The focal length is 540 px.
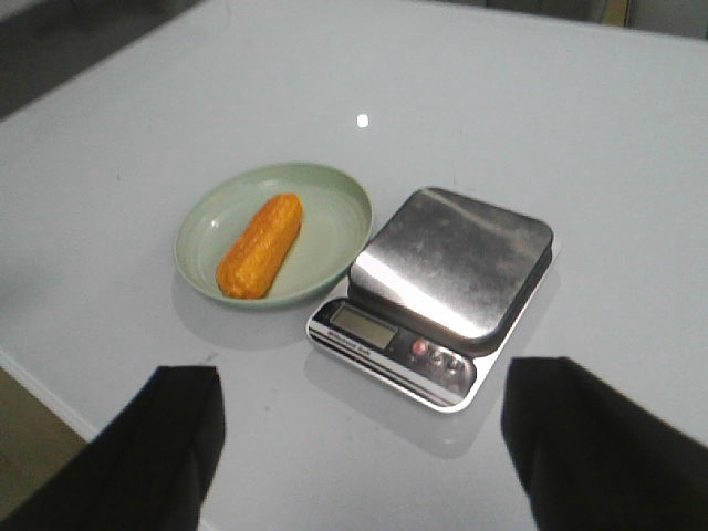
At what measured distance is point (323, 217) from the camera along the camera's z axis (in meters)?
0.56

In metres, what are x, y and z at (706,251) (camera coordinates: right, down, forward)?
(0.311, -0.001, 0.480)

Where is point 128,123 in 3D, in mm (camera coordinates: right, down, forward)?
(-312, -182, 771)

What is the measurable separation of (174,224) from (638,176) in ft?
1.61

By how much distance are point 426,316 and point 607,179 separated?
282mm

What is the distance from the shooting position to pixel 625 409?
88 millimetres

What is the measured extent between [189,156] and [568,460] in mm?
671

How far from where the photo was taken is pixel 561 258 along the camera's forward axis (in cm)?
49.5

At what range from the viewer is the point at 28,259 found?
586 millimetres

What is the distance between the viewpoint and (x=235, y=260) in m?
0.47

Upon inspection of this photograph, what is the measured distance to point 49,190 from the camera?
67.5 centimetres

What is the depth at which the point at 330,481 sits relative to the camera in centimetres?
37.6

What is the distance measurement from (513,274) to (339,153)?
0.30m

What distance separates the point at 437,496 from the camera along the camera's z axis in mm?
360

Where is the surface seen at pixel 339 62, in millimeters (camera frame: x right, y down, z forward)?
(-18, -287, 825)

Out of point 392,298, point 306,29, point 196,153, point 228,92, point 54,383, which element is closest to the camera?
point 392,298

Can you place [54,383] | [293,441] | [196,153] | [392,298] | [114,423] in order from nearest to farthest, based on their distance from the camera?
[114,423] < [293,441] < [392,298] < [54,383] < [196,153]

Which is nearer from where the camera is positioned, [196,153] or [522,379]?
[522,379]

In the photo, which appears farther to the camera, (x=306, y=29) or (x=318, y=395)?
(x=306, y=29)

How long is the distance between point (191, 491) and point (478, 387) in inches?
12.74

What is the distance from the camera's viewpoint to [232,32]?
948 mm

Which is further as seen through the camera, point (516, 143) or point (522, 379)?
point (516, 143)

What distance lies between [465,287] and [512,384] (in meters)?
0.33
